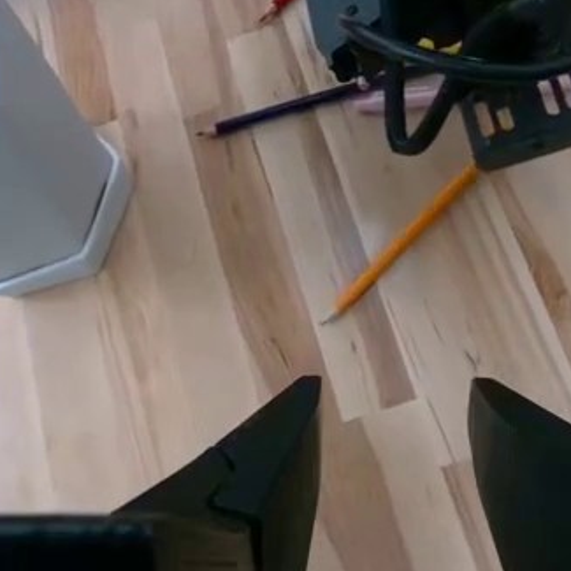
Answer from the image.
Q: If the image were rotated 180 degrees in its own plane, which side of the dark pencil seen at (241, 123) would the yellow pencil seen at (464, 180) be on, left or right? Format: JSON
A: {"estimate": "left"}
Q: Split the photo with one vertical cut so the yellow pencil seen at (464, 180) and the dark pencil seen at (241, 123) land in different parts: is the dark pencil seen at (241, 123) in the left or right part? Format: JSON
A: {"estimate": "left"}
